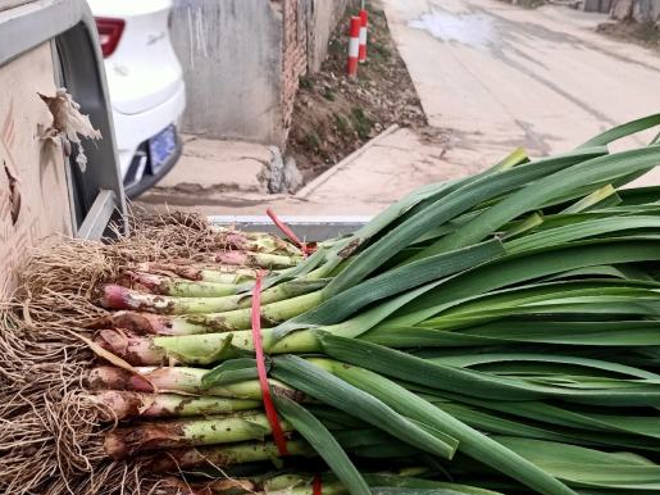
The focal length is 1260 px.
Measure how far the purple-tinged stalk @ (x=186, y=434) and the red plastic tie @ (x=263, y=369) are from each other. (Unit: cm) Leave out the unit. 9.3
Can you tell how far pixel (x=337, y=344) is from the camera (cm)? Leave out the unit. 116.0
What depth would a depth sensor at the camera report for the red plastic tie @ (x=263, y=369) (cm)? Leave out the unit. 116.2
Please tell me the depth of the purple-tinged stalk @ (x=186, y=434) as seen from the camera. (Unit: cm) Leave out the unit. 116.4
What's the camera depth reading for pixel (x=400, y=352) (cm)? Leave out the unit. 116.0
